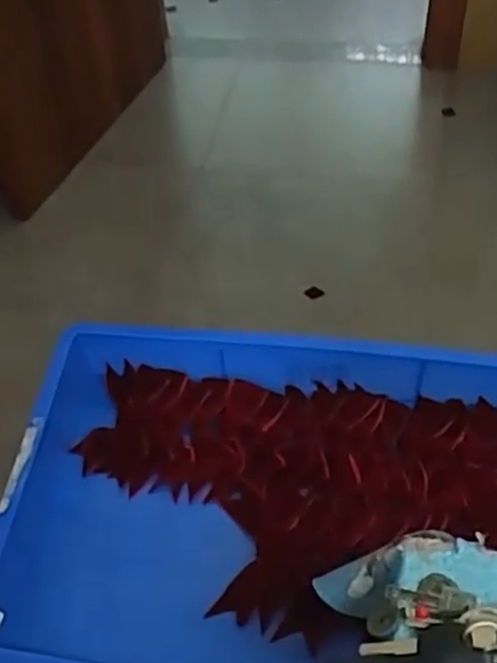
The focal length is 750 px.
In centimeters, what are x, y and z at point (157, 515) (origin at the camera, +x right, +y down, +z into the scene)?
(-9.2, 18.7, 74.0)

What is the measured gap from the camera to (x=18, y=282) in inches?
77.19

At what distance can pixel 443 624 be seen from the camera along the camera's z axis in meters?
0.41

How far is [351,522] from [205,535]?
0.470ft

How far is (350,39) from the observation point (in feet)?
8.07

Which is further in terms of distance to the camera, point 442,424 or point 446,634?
point 442,424

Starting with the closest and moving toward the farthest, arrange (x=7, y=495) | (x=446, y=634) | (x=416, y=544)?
(x=446, y=634) → (x=416, y=544) → (x=7, y=495)

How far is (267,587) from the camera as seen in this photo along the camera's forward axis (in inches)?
26.44

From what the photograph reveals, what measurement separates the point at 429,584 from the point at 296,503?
294 millimetres

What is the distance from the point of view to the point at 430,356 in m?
0.76

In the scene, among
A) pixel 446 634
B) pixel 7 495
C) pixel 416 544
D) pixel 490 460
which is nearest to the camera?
pixel 446 634

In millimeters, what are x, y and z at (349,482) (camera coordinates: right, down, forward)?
(101, 153, 738)

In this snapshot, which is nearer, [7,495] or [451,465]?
[7,495]

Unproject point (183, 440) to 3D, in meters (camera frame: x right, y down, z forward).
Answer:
(-0.068, 0.116, 0.776)

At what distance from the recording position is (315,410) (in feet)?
2.59

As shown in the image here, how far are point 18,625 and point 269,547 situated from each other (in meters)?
0.25

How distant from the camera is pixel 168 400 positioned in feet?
2.64

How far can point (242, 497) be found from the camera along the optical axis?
2.429 ft

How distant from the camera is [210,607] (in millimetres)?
671

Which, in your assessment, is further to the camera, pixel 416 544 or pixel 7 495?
pixel 7 495

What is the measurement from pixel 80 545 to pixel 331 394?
30.4 centimetres

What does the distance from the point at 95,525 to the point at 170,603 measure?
0.381 feet

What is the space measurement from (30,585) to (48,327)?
1391 mm
